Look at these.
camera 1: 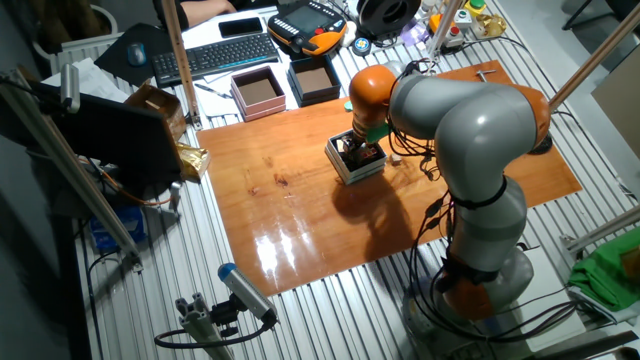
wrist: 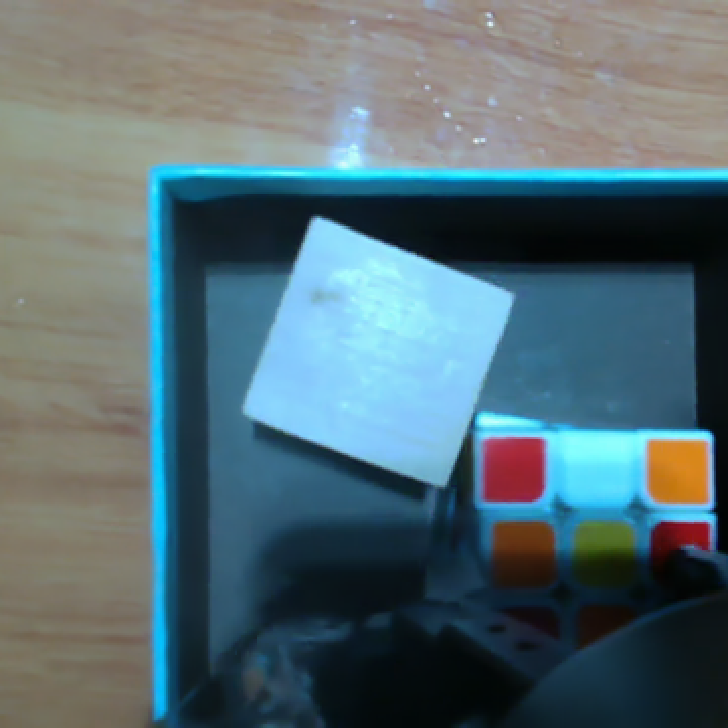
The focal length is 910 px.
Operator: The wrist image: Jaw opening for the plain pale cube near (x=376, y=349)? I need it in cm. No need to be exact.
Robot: about 5 centimeters
